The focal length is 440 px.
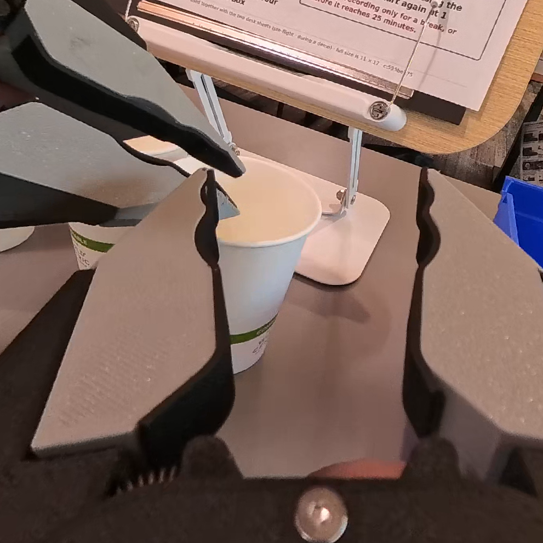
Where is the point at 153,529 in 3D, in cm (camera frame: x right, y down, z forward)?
(-1.2, 2.7, 5.5)

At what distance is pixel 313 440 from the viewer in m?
0.258

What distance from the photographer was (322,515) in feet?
0.185

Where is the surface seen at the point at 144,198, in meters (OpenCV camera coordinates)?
(-0.041, -0.026, 0.153)

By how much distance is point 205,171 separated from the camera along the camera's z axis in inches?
4.96

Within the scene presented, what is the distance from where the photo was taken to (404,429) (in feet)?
0.885

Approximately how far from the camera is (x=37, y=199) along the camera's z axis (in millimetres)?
129

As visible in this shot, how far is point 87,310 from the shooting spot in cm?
8.7

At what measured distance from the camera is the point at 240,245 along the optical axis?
0.202 meters

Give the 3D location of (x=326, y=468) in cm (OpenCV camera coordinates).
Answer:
(3.2, 10.0, 24.4)

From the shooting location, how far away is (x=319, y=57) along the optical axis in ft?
0.911

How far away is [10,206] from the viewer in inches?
4.89
